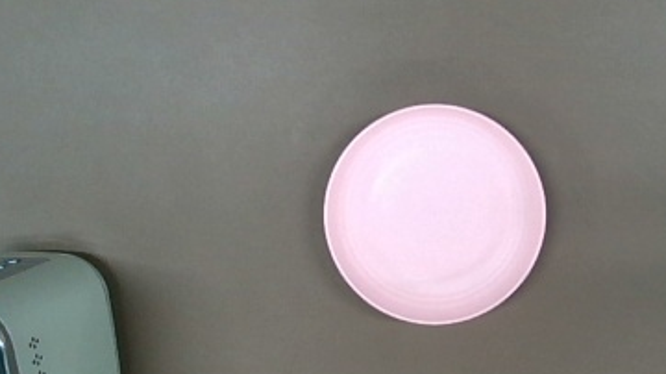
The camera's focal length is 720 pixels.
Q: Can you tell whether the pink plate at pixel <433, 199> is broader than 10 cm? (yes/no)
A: yes
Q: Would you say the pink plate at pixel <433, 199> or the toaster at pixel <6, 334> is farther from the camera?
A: the pink plate
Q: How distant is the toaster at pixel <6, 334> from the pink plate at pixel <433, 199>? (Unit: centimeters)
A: 35.8 cm
